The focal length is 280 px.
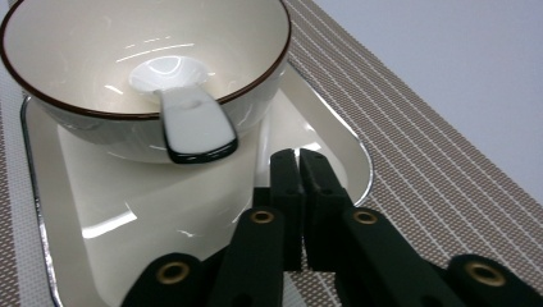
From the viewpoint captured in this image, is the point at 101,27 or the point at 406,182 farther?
the point at 406,182

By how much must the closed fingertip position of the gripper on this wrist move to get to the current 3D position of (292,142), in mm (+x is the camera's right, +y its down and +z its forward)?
(3, -14, 57)

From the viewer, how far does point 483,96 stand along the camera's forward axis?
0.714ft

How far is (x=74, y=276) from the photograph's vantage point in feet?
0.367

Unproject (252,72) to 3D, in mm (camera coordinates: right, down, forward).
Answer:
(-10, -45, 152)

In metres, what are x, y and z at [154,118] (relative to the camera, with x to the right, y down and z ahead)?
(-0.038, -0.011, 0.089)

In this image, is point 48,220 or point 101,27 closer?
point 48,220

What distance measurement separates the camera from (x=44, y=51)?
11.7cm

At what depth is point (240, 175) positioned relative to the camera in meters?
0.154

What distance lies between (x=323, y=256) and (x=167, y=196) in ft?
0.309

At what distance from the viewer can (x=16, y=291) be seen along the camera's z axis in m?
0.115

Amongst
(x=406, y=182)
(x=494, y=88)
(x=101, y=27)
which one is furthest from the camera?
(x=494, y=88)

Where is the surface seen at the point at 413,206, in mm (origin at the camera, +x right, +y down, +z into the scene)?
(80, 30, 157)

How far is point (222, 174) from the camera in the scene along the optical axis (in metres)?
0.153

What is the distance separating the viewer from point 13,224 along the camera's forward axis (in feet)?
0.425

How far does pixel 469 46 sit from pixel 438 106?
0.099m

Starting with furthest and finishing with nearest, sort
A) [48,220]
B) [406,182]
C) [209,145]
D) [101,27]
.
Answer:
[406,182], [101,27], [48,220], [209,145]

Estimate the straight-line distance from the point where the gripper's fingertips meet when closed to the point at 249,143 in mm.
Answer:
59

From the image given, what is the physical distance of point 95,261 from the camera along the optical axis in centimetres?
12.3

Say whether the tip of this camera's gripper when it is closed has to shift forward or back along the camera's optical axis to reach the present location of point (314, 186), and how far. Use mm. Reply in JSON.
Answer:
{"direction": "back", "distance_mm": 33}

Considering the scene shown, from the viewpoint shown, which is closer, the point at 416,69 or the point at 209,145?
the point at 209,145

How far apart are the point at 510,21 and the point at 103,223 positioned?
40.0 centimetres

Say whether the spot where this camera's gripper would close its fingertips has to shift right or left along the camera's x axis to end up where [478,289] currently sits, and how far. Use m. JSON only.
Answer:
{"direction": "right", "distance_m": 0.028}

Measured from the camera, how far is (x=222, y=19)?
158 millimetres

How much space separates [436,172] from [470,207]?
2.7 cm

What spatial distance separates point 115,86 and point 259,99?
0.292 ft
